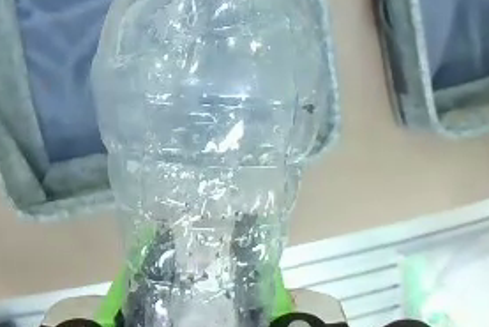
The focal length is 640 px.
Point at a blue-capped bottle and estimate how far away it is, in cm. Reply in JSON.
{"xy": [210, 75], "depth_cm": 10.2}
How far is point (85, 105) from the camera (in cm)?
56.4
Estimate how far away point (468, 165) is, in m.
0.61
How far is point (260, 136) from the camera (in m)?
0.10
